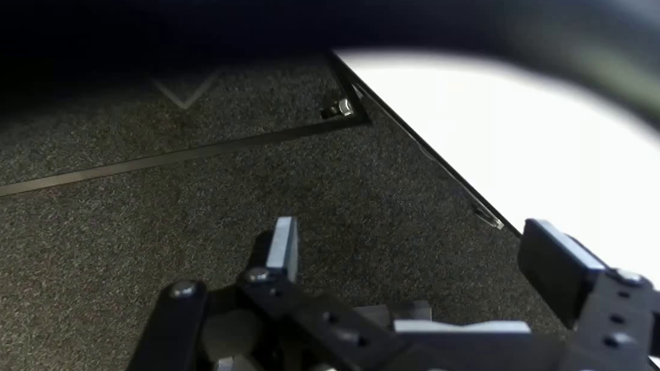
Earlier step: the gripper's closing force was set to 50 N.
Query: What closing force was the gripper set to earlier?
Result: 50 N
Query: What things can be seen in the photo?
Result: Gripper, white surface, speckled carpet, dark metal frame
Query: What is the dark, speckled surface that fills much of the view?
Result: It looks like a carpeted floor.
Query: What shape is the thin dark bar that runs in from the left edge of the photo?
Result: It is long, straight and narrow.
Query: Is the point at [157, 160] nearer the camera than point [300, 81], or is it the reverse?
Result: The point at [157, 160]
